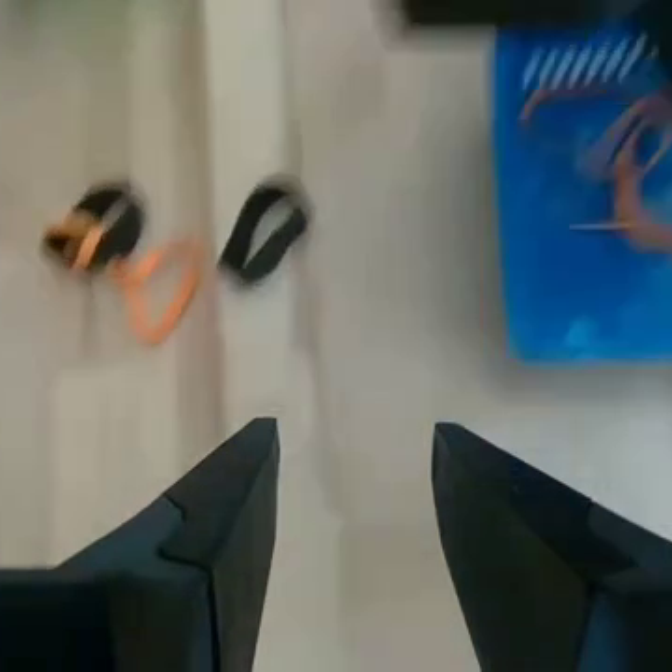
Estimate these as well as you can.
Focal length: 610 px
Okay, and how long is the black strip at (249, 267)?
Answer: I make the black strip at (249, 267) about 2.0 inches.
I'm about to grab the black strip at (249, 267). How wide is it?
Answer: The black strip at (249, 267): about 1.1 inches.
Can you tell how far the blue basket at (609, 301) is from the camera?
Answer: It's roughly 10.1 inches from the lens.
